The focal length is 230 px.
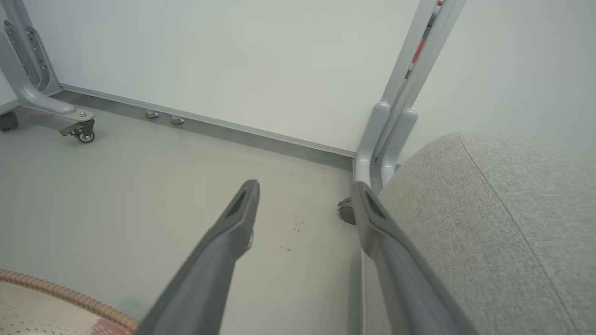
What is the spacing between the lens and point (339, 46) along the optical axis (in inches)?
19.69

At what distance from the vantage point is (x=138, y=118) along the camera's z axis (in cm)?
73.5

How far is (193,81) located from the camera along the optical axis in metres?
0.60

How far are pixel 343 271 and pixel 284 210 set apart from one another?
0.606ft

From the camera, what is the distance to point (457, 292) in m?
0.17

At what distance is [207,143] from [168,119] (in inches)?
7.39

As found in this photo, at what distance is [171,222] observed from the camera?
0.47 metres

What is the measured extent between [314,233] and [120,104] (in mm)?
792

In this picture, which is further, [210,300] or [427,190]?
[427,190]

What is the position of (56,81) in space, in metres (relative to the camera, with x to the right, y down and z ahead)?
(-0.734, -0.263, 0.665)

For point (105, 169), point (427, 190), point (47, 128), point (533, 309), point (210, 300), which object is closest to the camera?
point (210, 300)

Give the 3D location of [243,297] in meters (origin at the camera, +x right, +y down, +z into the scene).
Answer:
(-0.093, 0.222, 0.393)

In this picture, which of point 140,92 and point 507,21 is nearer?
point 507,21

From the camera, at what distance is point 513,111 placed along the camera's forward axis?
51.4 centimetres

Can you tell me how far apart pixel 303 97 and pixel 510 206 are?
47.8cm

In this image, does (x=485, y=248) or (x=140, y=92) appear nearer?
(x=485, y=248)

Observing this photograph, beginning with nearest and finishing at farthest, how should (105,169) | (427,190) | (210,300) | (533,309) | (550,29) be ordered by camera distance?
(210,300) < (533,309) < (427,190) < (550,29) < (105,169)

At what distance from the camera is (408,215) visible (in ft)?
0.86

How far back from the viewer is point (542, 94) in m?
0.48

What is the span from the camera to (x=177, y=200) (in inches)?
20.49

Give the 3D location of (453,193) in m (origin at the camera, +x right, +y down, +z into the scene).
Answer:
(0.148, 0.025, 0.221)

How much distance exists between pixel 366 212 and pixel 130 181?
620 millimetres

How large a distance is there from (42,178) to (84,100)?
389mm
